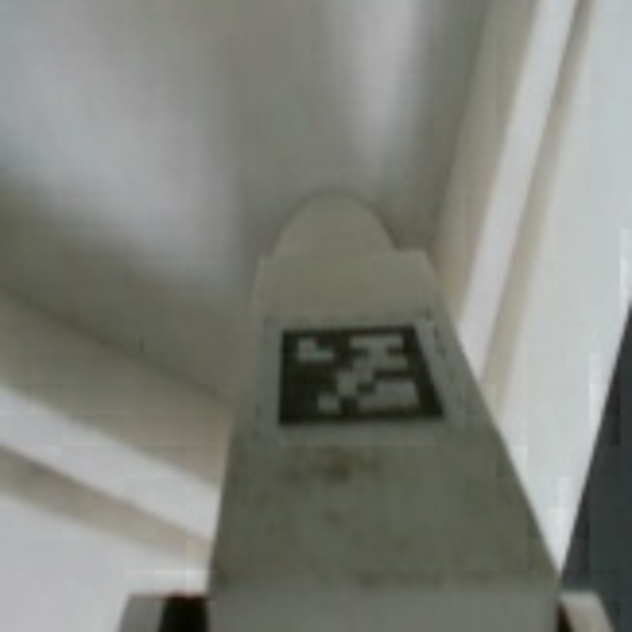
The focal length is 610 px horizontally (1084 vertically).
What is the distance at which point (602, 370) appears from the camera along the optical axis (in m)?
0.118

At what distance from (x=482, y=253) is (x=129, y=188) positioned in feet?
0.242

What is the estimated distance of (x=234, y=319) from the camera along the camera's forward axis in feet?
0.452

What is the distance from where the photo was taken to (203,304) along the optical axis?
13.6 centimetres

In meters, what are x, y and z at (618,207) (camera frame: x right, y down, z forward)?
(0.056, -0.011, 0.113)

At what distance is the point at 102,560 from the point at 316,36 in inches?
2.86

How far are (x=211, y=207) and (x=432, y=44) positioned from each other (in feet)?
0.169

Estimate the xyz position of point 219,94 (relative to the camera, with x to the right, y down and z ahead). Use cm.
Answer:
(-2.0, -2.6, 12.9)

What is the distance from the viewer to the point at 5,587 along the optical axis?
11.6 cm

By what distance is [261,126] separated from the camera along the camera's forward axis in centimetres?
13.1

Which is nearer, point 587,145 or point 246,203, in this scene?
point 587,145

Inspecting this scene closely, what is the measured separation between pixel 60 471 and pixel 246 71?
0.058 m

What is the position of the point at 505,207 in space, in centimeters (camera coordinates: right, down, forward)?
(3.7, -1.2, 11.8)

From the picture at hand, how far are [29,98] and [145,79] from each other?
2.3 centimetres

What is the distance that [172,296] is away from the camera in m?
0.135

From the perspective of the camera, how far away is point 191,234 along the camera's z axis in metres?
0.133

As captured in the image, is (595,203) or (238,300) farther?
(238,300)

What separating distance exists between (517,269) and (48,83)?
9.6 cm

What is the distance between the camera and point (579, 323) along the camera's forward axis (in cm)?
11.6

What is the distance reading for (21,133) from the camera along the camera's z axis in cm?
12.7
